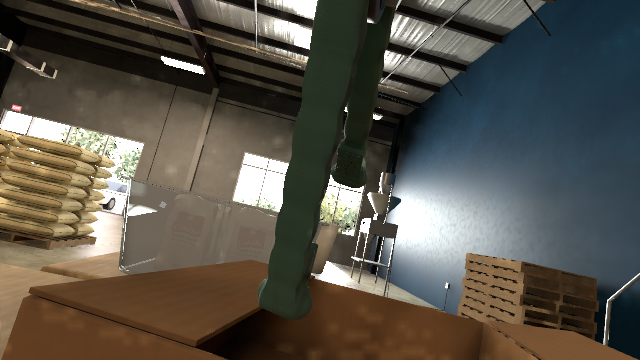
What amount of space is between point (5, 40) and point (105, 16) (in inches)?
130.00

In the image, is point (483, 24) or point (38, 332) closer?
point (38, 332)

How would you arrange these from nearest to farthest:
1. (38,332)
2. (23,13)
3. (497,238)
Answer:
(38,332) → (497,238) → (23,13)

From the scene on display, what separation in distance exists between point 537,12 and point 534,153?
308.8 centimetres

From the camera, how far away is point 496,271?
4.370 meters

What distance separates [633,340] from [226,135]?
41.854ft

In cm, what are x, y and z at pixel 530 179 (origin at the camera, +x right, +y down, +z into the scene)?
(363.5, -0.9, 568.3)

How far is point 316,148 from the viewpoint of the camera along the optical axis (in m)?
0.120

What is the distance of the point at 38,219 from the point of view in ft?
15.336

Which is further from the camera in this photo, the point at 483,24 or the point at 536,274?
the point at 483,24

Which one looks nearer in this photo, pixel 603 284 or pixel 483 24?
pixel 603 284

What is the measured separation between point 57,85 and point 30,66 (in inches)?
156.80

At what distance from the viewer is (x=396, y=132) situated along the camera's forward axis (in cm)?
1405.3

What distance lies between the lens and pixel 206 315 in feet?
0.573

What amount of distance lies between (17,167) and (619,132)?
8.281 m

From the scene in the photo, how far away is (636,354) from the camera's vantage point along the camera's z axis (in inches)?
139.00

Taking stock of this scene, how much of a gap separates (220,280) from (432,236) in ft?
29.641

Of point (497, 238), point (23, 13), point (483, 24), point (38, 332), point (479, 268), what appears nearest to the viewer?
point (38, 332)

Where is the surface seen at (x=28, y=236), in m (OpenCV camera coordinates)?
(-4.061, 0.787, 4.586)

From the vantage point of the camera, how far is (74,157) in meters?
4.903

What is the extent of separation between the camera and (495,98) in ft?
24.050

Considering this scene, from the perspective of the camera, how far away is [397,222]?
11.389 meters

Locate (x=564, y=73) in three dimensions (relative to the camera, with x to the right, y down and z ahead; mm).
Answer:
(4089, -1781, 5504)
